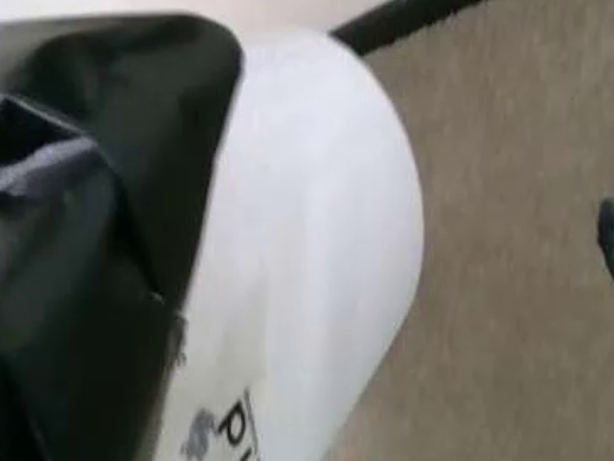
Distance from point [459, 203] to point [611, 76], in meters?
0.167

Of point [537, 115] and point [417, 108], which sits deeper in the scene?
point [417, 108]

How long would a straight line from point [414, 377] to point [542, 370] be, in meters?
0.127

